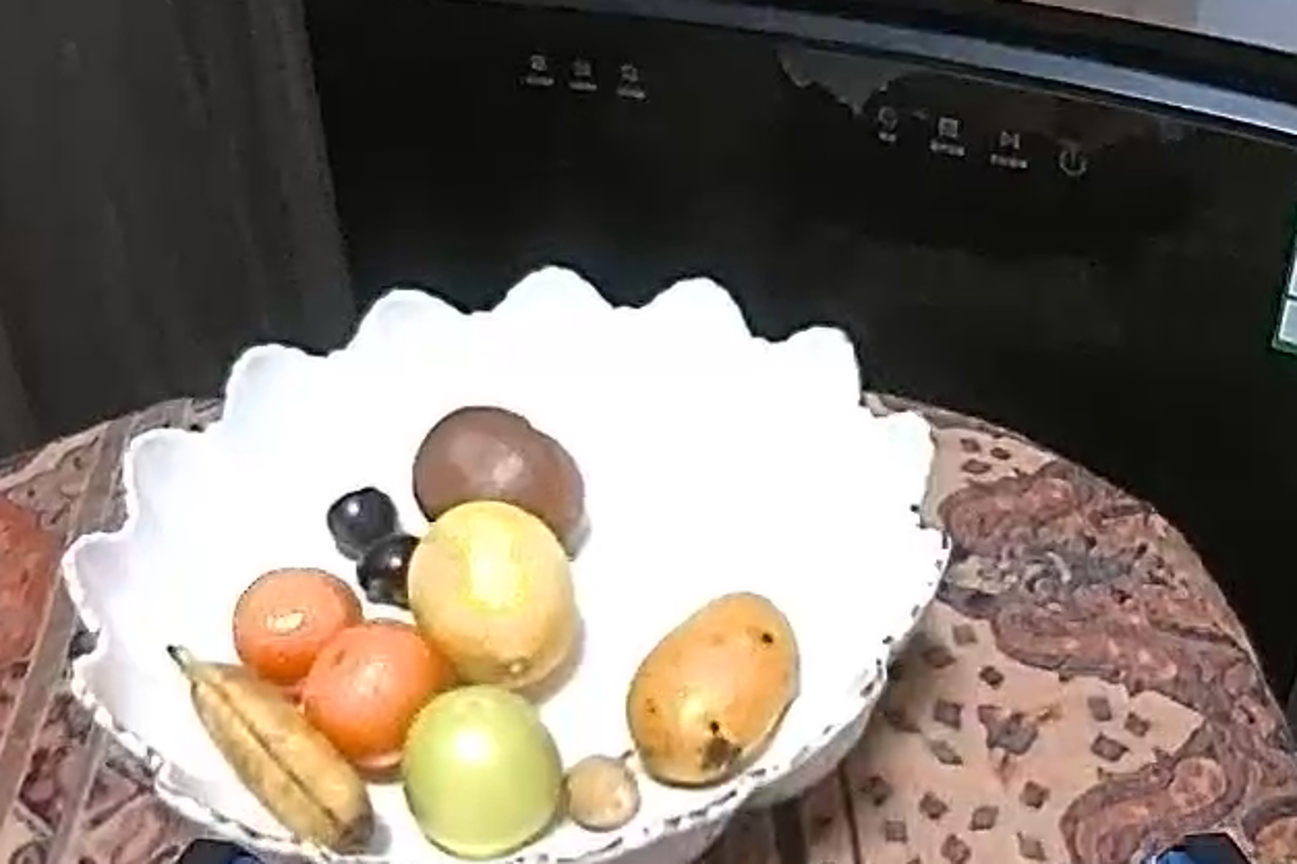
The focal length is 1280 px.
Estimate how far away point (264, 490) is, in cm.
46.6
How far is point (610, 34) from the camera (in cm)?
58.7
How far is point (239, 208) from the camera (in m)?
0.748
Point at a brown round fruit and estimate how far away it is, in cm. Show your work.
Location: (485, 452)
Edges: (416, 455), (583, 488)
Apparent size = sqrt((583 - 416)^2 + (488 - 455)^2) = 170 px
Actual size: about 6.2 cm
Depth = focal length * actual size / apparent size = 1280 * 6.2 / 170 = 46.7 cm
